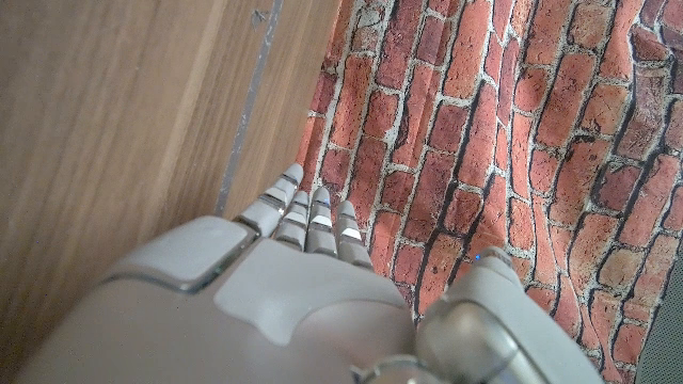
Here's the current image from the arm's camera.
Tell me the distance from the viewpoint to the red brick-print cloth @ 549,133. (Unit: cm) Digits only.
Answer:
53.5
